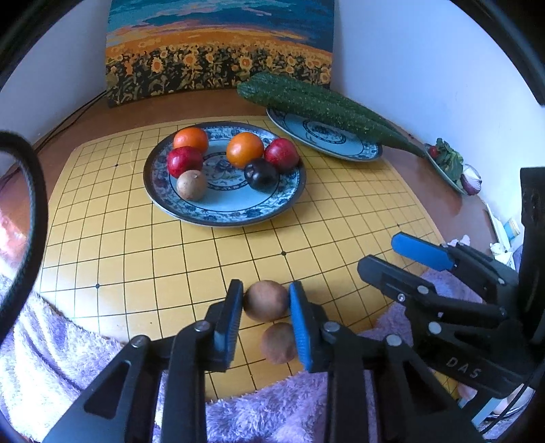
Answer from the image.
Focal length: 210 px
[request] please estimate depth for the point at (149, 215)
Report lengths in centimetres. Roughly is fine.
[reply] 15
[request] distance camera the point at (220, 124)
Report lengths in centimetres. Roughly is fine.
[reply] 22
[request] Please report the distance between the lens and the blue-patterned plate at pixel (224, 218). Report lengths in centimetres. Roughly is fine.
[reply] 15
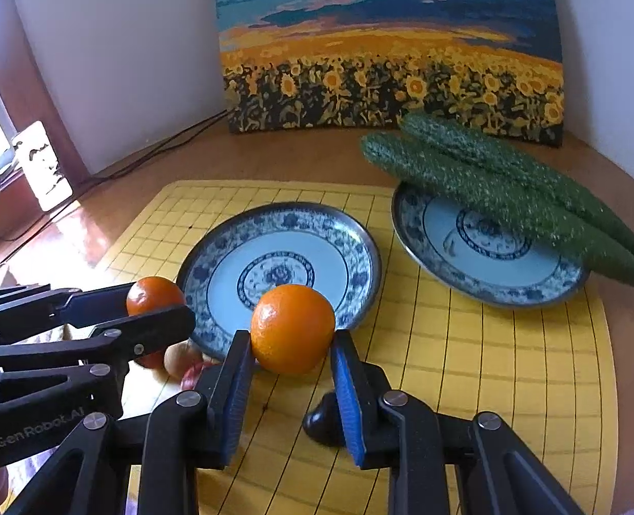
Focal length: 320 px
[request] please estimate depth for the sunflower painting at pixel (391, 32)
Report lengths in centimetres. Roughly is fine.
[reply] 32
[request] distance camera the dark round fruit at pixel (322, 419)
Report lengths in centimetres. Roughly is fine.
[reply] 14
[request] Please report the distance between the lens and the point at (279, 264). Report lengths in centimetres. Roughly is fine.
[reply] 23
